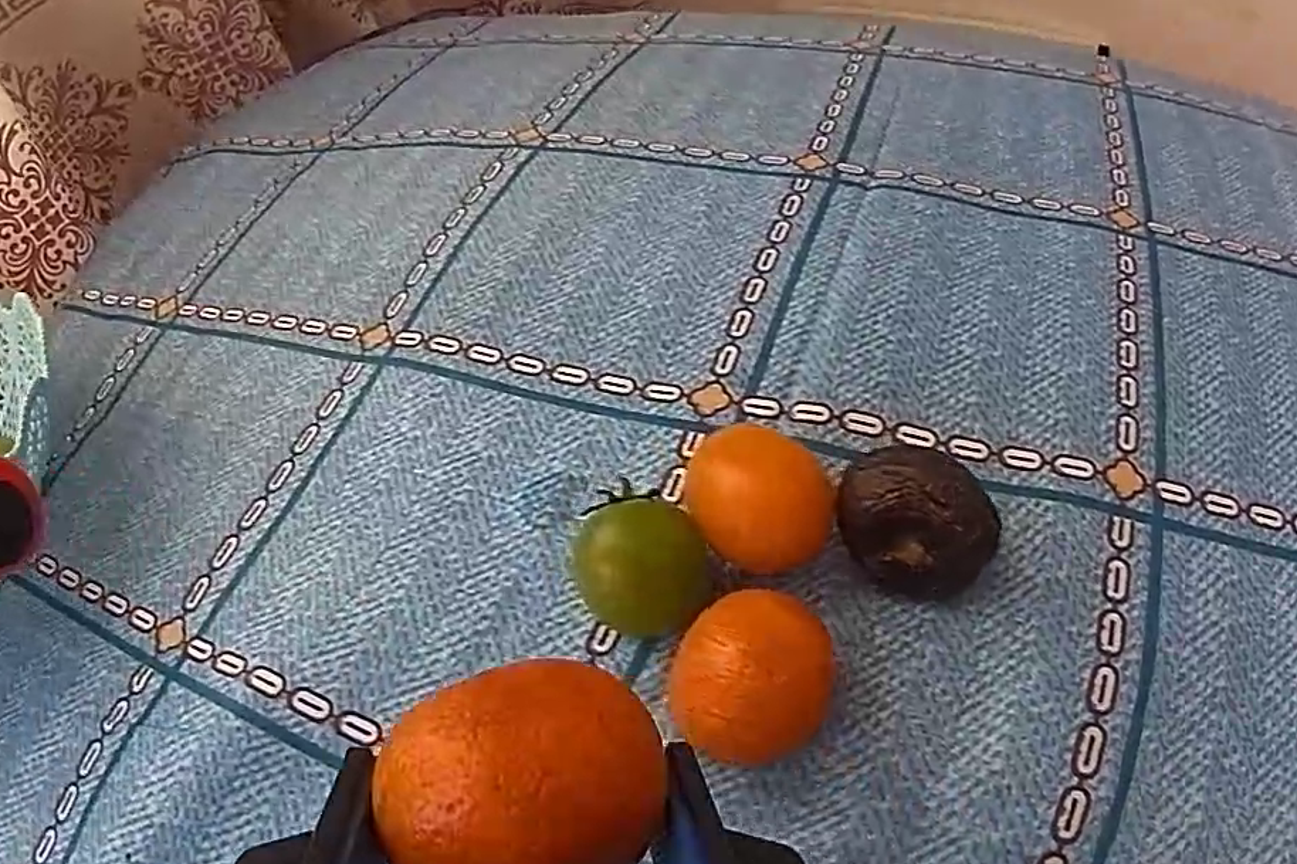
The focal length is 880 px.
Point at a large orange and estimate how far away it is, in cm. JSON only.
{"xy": [518, 796], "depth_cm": 9.5}
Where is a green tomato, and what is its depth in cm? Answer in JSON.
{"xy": [642, 566], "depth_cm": 20.3}
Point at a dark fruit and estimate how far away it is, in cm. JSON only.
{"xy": [918, 519], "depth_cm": 18.5}
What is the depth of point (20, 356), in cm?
33.7
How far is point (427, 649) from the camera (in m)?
0.237
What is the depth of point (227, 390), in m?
0.324
